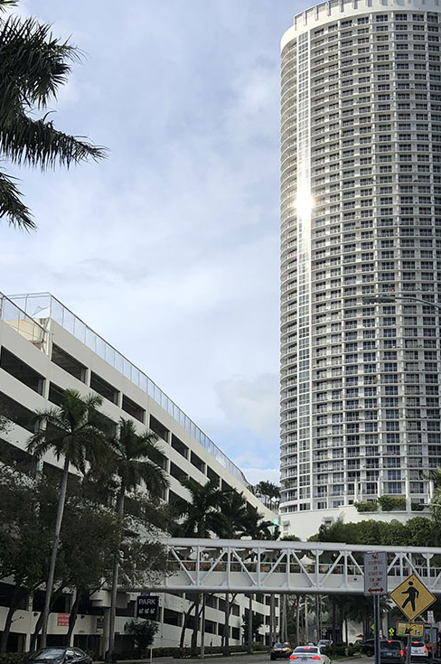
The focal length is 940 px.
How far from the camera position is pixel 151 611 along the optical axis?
5552cm

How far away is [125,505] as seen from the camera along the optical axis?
5881cm

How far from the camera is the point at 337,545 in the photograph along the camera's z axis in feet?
219

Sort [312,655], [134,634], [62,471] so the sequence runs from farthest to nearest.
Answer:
1. [134,634]
2. [62,471]
3. [312,655]

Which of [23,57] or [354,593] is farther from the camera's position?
[354,593]

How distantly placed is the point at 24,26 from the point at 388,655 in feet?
138

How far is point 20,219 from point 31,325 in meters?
39.9

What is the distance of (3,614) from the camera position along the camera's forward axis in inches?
2067

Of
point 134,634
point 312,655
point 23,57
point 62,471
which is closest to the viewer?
point 23,57

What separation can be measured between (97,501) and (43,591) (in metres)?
11.0

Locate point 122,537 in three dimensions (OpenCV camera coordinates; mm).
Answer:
(-5626, 11823, 53541)

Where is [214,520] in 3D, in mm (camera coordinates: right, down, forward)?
(-495, 15798, 78151)

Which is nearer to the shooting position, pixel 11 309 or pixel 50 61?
pixel 50 61

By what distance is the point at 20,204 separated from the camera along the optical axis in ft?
62.7

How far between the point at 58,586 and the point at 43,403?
38.9 ft

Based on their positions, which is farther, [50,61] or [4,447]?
[4,447]

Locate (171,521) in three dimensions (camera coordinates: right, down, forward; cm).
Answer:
(-346, 1333, 6562)

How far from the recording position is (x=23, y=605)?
5693 cm

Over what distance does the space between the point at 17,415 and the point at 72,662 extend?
2663 cm

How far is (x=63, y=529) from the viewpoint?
161ft

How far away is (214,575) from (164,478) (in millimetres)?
18508

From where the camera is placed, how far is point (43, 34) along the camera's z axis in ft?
55.1

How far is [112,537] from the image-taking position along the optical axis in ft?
166
